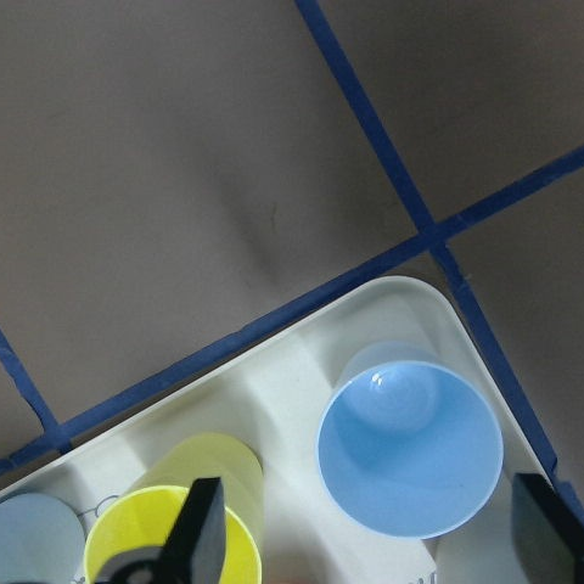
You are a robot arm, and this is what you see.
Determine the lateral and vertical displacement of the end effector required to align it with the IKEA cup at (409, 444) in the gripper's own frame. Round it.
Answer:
right 3 cm; down 4 cm
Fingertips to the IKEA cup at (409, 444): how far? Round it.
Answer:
15 cm
